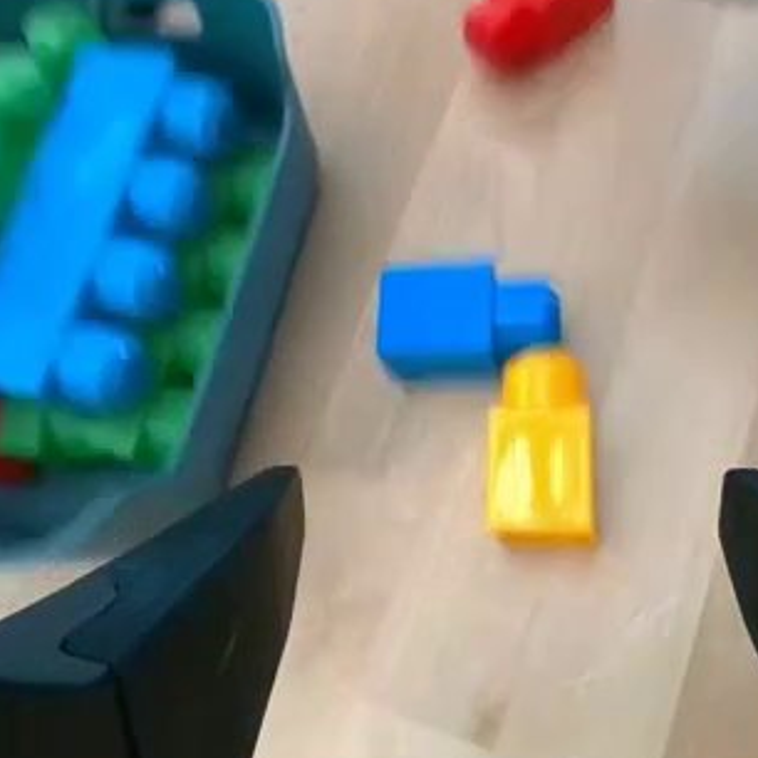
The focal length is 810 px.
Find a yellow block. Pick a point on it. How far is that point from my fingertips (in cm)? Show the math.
Where the fingertips would meet: pixel (512, 518), depth ≈ 11.0 cm
Yellow block: pixel (538, 434), depth ≈ 23.8 cm
Forward = object depth - fingertip depth = 23.8 - 11.0 = 12.8 cm
Right of the fingertips ≈ 2.0 cm
Down from the fingertips ≈ -0.2 cm
Total distance = √(forward² + right² + down²) = √(12.8² + 2.0² + (-0.2)²) = 13.0 cm
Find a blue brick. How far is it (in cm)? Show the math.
Pixel: (461, 320)
Opposite edges: (381, 323), (559, 315)
Span in the image = √((559 - 381)² + (323 - 315)²) = 178 px
Physical span ≈ 5.8 cm
Distance = focal length × physical span / span in the image = 810 × 5.8 / 178 = 26.4 cm
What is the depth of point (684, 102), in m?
0.30
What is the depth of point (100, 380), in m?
0.25
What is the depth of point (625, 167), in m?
0.30
